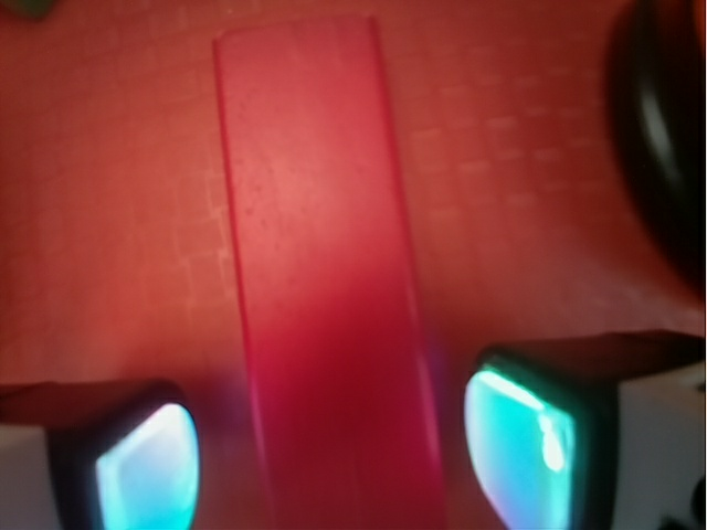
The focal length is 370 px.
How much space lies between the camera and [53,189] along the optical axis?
9.2 centimetres

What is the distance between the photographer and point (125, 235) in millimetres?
90

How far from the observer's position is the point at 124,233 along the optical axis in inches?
3.56

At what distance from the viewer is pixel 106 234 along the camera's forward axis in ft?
0.297

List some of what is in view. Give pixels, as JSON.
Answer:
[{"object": "red bar", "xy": [320, 276]}]
